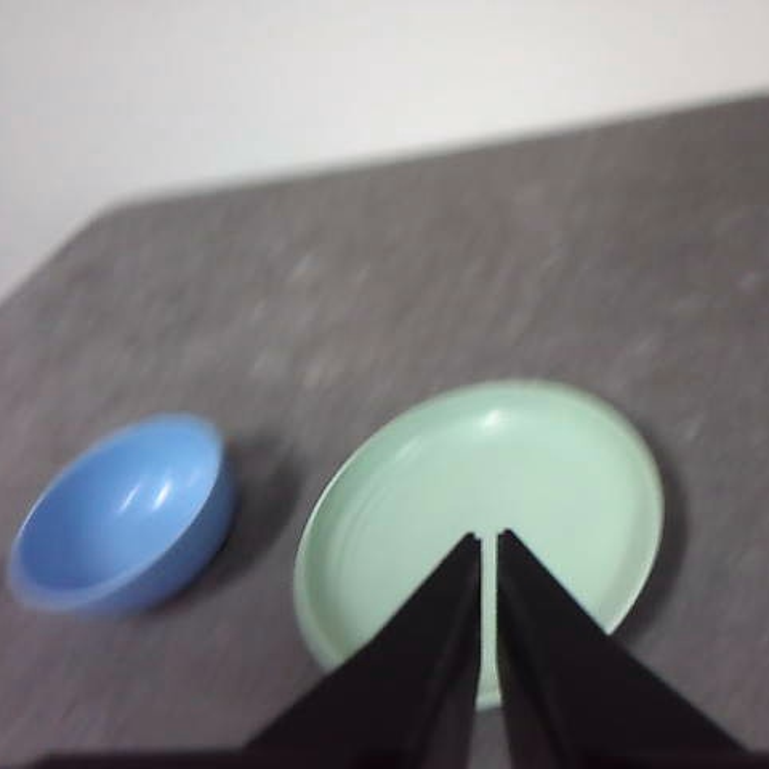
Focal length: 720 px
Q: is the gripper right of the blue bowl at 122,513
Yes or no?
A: yes
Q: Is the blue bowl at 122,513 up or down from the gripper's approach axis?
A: down
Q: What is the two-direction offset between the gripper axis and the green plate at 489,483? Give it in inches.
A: right 0.1 in, down 5.4 in
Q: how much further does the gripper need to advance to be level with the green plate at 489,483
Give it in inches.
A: approx. 10.6 in
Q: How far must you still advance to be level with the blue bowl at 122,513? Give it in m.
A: approx. 0.320 m
